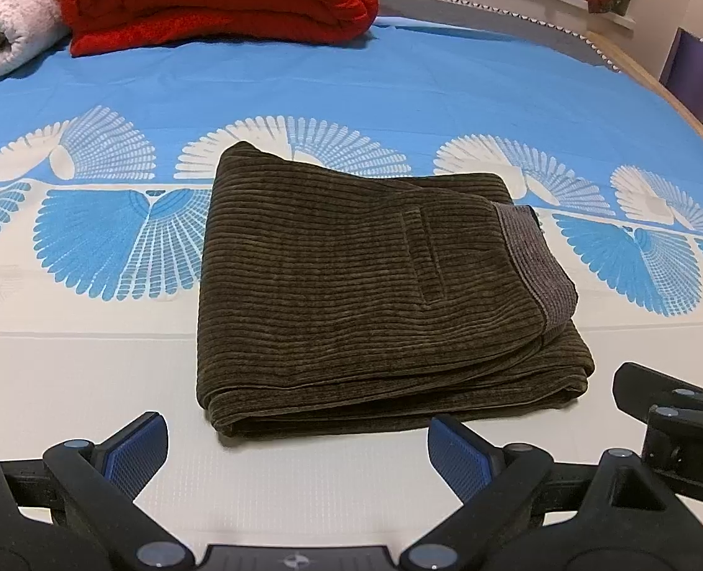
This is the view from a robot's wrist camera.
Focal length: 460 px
I'm trying to tell which is farther from the camera, the point at (555, 323) or the point at (241, 95). -> point at (241, 95)
Need depth of the point at (507, 301) from the camera. Give it in inches. Digits only. -> 13.8
how about the point at (126, 203), is it farther than 9 in from the camera -> Yes
Give the depth of the point at (493, 383) relative to the camera. Give it in inches. Digits only. -> 13.3
Between the point at (493, 383) and the point at (126, 203), how far is it? Give it in inches. Digits only. -> 15.5
how far is the point at (281, 473) from the point at (555, 323) in real life
Give it in inches. Digits only. -> 9.2
Is the point at (281, 473) farther from the camera than the point at (440, 14)? -> No
